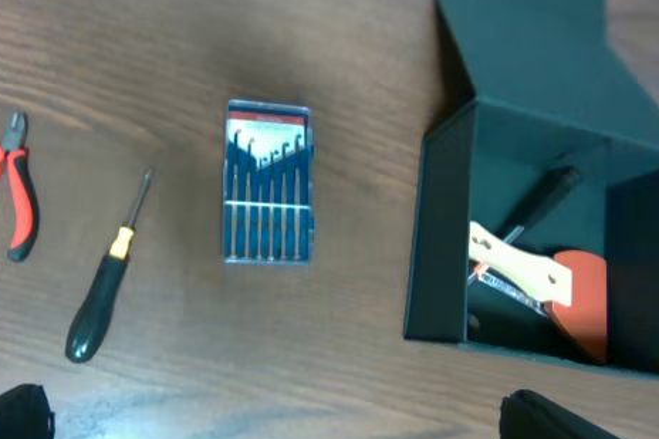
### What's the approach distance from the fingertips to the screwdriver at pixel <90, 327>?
7.5 in.

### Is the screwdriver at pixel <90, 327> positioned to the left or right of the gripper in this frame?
Left.

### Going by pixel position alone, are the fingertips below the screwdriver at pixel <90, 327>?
Yes.

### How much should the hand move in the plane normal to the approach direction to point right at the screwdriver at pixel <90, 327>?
Left by 5.1 in; down by 4.6 in.

